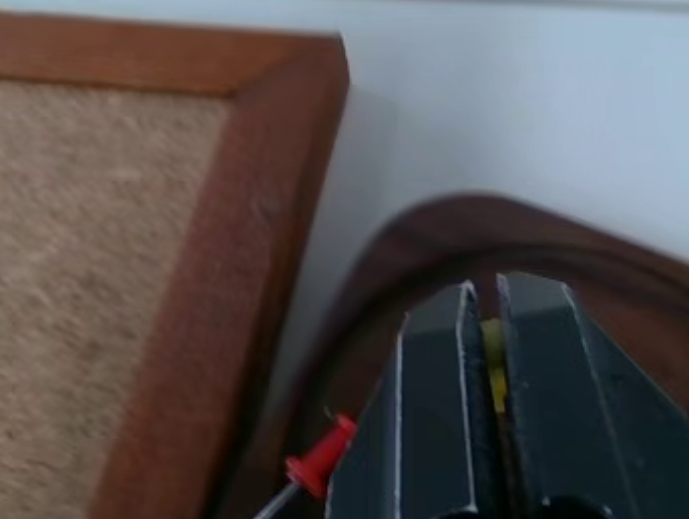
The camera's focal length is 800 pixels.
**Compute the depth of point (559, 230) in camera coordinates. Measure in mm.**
158

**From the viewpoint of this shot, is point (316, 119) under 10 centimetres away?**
No

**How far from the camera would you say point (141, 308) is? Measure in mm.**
172

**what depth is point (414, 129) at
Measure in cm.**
20.3

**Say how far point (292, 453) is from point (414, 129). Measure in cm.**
9.1

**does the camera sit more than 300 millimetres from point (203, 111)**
No

